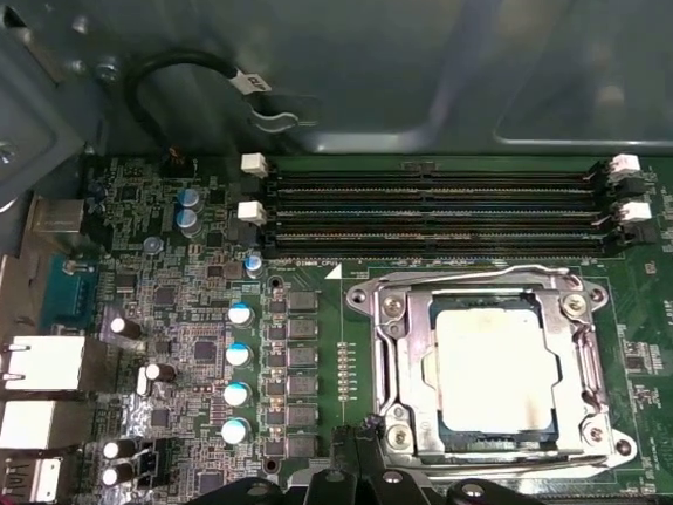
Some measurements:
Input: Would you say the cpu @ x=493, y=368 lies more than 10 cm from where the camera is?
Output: yes
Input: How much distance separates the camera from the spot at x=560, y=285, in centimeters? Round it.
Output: about 18 cm
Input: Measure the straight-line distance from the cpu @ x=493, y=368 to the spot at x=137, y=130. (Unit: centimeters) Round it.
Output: about 16 cm
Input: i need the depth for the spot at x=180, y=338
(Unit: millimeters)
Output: about 176 mm
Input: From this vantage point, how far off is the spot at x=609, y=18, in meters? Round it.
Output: about 0.14 m
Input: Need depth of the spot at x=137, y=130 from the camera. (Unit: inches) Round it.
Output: about 7 in
